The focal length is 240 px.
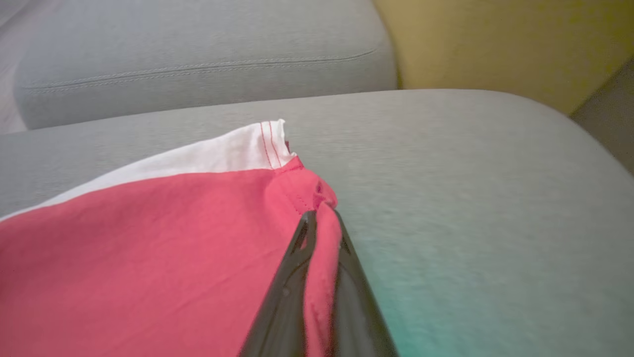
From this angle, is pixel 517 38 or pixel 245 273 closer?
pixel 245 273

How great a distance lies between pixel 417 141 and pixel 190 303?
0.594ft

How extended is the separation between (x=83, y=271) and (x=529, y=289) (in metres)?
0.24

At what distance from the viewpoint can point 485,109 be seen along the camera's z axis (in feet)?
0.72

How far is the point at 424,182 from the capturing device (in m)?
0.16

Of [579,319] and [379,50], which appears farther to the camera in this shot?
[379,50]

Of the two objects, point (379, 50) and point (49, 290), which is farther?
point (379, 50)

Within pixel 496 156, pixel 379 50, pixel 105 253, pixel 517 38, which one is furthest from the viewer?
pixel 379 50

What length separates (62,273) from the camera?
0.12 m

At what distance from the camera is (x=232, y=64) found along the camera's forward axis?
308mm

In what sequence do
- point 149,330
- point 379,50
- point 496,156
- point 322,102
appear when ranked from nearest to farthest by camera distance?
1. point 149,330
2. point 496,156
3. point 322,102
4. point 379,50

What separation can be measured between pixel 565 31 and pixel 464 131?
23.8 cm

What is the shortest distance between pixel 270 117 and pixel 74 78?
0.997 feet

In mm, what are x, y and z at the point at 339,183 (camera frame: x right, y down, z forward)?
(15, -10, 161)

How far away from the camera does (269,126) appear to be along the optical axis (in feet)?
0.52

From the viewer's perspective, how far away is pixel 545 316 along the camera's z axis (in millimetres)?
118

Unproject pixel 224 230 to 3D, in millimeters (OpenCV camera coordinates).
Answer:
(-52, 18, 136)

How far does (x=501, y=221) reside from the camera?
14.7 centimetres

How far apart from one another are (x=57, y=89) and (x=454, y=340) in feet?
1.60

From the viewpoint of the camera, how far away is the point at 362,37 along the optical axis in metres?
0.34

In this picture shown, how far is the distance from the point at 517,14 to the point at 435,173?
247 mm

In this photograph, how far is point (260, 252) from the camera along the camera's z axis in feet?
0.42

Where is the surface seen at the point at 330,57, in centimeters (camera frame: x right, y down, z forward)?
(1.8, -18.9, 32.5)
